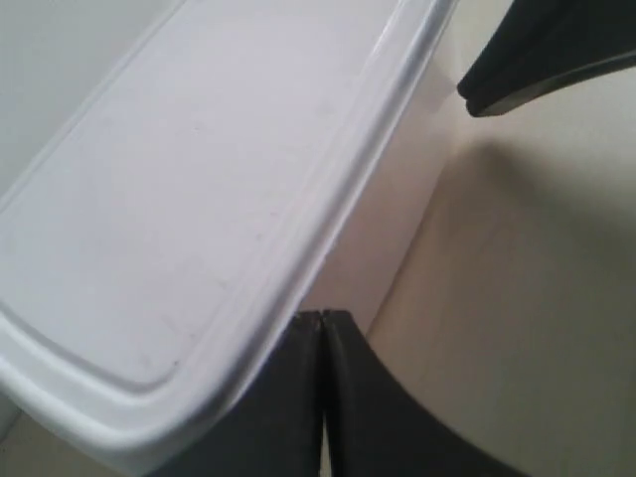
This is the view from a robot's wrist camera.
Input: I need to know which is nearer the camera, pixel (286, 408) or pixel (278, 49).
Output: pixel (286, 408)
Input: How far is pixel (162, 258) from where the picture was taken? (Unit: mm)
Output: 138 mm
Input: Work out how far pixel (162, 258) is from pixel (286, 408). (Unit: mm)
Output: 76 mm
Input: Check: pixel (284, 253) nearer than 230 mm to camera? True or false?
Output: true
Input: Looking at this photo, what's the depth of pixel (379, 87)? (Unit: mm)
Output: 148 mm
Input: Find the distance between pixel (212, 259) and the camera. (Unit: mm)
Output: 131 mm
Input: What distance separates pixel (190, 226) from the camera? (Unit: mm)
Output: 142 mm
